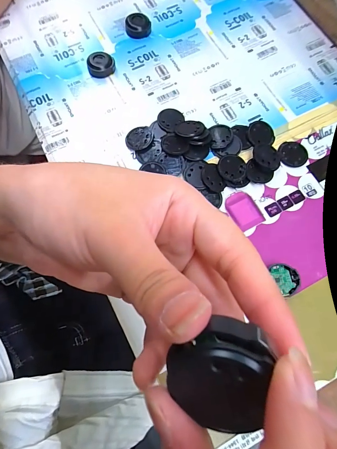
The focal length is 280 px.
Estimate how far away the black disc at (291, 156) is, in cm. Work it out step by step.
Edges: (278, 154), (308, 154)
Physical size ≈ 3.1 cm
Size in pixels = 308 − 278 = 30 px
Depth = focal length × physical size / size in pixels = 280 × 3.1 / 30 = 28.9 cm
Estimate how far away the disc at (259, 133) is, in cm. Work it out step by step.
Edges: (247, 133), (274, 133)
Physical size ≈ 2.9 cm
Size in pixels = 274 − 247 = 27 px
Depth = focal length × physical size / size in pixels = 280 × 2.9 / 27 = 30.1 cm
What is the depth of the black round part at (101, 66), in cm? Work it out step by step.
Edges: (86, 65), (115, 65)
Physical size ≈ 3.3 cm
Size in pixels = 115 − 86 = 29 px
Depth = focal length × physical size / size in pixels = 280 × 3.3 / 29 = 31.9 cm
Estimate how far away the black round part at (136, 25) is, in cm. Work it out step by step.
Edges: (138, 12), (138, 39)
Physical size ≈ 3.2 cm
Size in pixels = 39 − 12 = 27 px
Depth = focal length × physical size / size in pixels = 280 × 3.2 / 27 = 33.2 cm
